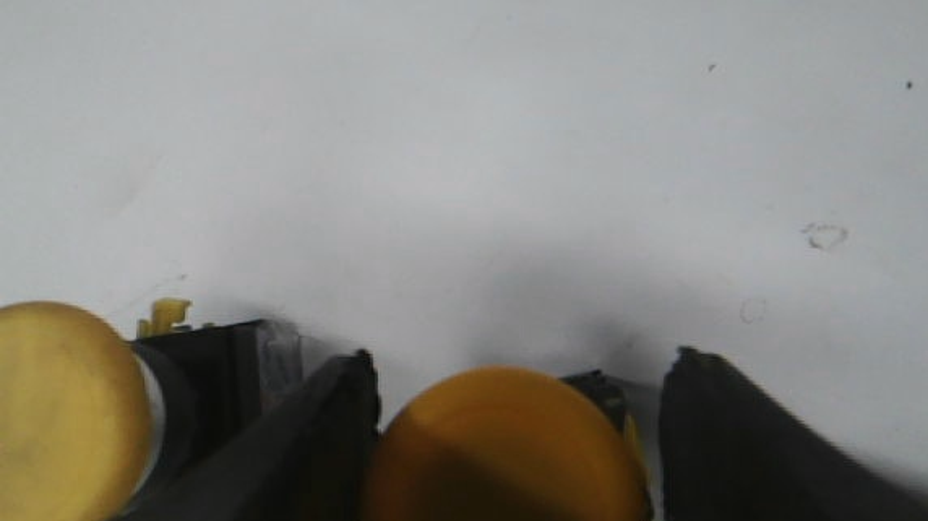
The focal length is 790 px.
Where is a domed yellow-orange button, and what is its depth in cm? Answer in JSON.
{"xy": [500, 507], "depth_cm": 10.4}
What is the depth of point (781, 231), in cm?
18.2
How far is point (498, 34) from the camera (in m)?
0.20
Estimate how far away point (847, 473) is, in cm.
8.4
